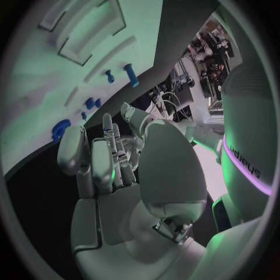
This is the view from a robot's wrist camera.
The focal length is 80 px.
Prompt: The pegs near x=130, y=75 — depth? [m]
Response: Close to 0.154 m.

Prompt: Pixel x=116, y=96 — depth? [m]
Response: Close to 0.315 m.

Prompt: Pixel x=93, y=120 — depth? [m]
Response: Close to 0.389 m.

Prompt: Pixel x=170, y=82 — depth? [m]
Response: Close to 0.576 m.

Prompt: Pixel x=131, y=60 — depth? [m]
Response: Close to 0.144 m.

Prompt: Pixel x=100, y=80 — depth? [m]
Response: Close to 0.141 m.

